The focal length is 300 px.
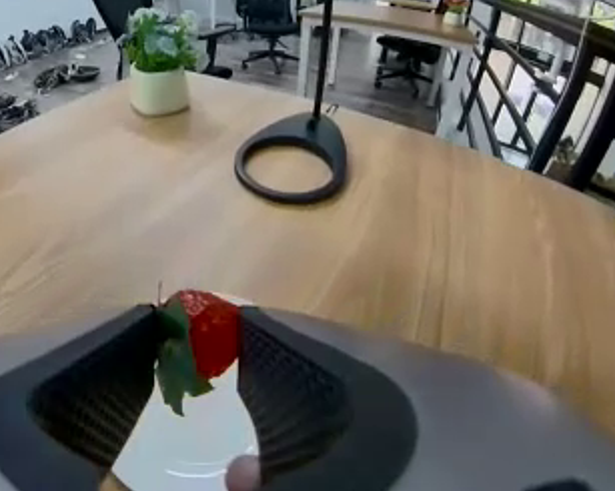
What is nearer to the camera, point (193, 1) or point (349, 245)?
point (349, 245)

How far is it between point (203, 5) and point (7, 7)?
315.1 cm

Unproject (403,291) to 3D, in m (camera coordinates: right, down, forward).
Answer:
(0.090, 0.044, 0.302)

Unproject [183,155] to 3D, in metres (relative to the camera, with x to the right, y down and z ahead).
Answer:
(-0.170, -0.123, 0.383)

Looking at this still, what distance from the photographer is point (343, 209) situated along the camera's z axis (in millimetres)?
363

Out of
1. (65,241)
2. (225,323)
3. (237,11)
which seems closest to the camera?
(225,323)

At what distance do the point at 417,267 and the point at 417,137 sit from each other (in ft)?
0.931

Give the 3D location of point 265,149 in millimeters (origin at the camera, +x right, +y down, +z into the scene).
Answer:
(-56, -136, 418)

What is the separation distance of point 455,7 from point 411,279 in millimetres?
2015

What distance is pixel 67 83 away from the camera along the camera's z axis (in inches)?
83.79

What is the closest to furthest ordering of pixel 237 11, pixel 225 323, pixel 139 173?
pixel 225 323
pixel 139 173
pixel 237 11

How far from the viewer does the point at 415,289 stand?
1.002ft

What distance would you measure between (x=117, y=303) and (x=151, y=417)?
100 millimetres

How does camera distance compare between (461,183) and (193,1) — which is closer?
(461,183)

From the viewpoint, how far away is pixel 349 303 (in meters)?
0.284

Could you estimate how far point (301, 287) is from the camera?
0.285 m

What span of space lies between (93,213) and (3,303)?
0.460 feet

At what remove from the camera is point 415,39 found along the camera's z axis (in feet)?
4.643

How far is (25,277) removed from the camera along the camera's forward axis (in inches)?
8.41

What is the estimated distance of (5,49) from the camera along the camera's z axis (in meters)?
2.153

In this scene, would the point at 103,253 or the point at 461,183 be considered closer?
the point at 103,253

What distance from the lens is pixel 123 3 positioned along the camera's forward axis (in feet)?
2.639

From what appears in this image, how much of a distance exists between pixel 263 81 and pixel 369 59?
1.587 metres
